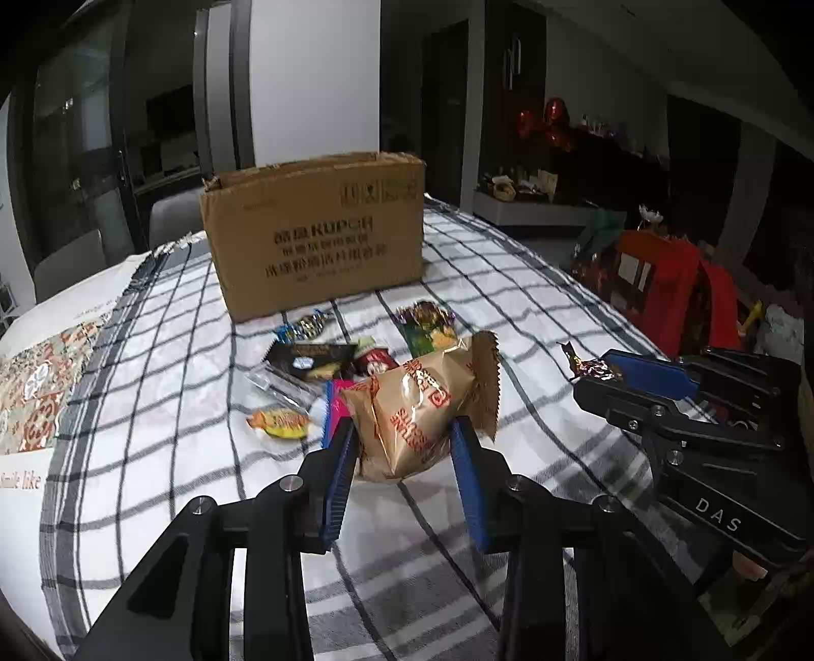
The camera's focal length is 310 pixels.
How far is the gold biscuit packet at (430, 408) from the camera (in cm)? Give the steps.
Physical span ≈ 5.6 cm
Edge pixels: (360, 438), (498, 381)
Apparent span = sqrt((498 - 360)^2 + (438 - 381)^2) = 149 px
Depth = focal length * physical span / apparent span = 310 * 5.6 / 149 = 11.7 cm
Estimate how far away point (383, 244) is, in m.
0.33
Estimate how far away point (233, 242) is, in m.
0.26
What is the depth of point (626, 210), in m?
2.72
